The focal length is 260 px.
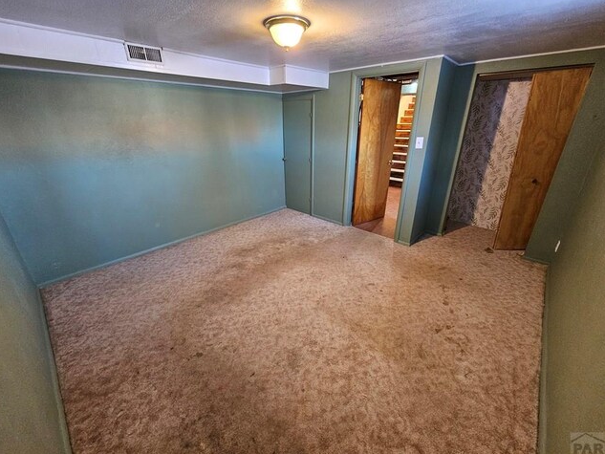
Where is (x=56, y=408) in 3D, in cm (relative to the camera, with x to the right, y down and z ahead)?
(-131, 97, 138)

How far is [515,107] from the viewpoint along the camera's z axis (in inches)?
134

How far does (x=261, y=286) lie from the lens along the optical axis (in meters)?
2.56

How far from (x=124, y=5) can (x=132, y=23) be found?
34 centimetres

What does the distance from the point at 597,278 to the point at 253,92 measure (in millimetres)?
3927

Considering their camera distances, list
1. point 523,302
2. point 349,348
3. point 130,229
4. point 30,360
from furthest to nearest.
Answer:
point 130,229
point 523,302
point 349,348
point 30,360

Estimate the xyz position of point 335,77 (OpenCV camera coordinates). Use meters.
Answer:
(0.44, -1.95, 3.39)

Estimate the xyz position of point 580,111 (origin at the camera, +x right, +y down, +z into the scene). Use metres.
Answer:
(2.55, -1.06, 2.38)

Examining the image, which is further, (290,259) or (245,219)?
(245,219)

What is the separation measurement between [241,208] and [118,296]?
208 centimetres

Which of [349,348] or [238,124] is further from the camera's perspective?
[238,124]

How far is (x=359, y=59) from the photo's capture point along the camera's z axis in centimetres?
271

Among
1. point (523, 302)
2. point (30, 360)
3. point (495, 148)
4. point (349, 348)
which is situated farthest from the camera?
point (495, 148)

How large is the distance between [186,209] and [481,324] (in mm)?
3435

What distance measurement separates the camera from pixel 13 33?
5.52 feet

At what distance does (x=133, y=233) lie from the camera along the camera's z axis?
3.05 m

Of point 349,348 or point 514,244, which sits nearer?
point 349,348

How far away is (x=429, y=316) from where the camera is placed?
2.13 metres

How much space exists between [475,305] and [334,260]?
4.56ft

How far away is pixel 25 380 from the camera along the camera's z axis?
1.09 meters

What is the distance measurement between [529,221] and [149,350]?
406 cm

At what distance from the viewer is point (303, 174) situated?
428 centimetres

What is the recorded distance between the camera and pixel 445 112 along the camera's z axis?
309 centimetres
